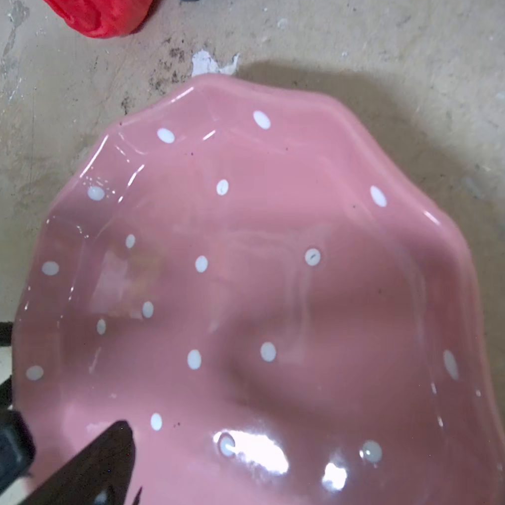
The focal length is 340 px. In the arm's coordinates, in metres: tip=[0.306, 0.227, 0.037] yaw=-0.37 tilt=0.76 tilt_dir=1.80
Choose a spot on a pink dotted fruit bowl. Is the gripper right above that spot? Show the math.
Pink dotted fruit bowl: at (251, 308)
Going straight down, the gripper lands at: (316, 429)
Offset right in the image ≈ -0.025 m
Offset up in the image ≈ 0.034 m
Image right, in the arm's axes = (cos(yaw), sin(yaw)) = (cos(-0.37), sin(-0.37)) = (0.932, -0.362)
Image up, in the arm's axes = (-sin(yaw), cos(yaw)) = (0.362, 0.932)
Move = offset right * image right + offset up * image up = -0.025 * (0.932, -0.362) + 0.034 * (0.362, 0.932) = (-0.011, 0.041) m
New position = tip + move = (0.306, 0.227) + (-0.011, 0.041) = (0.295, 0.268) m
Length of the move = sqrt((-0.011)^2 + 0.041^2) = 0.042 m
Lined up (within 0.02 m)? 0.042 >= 0.02, so no
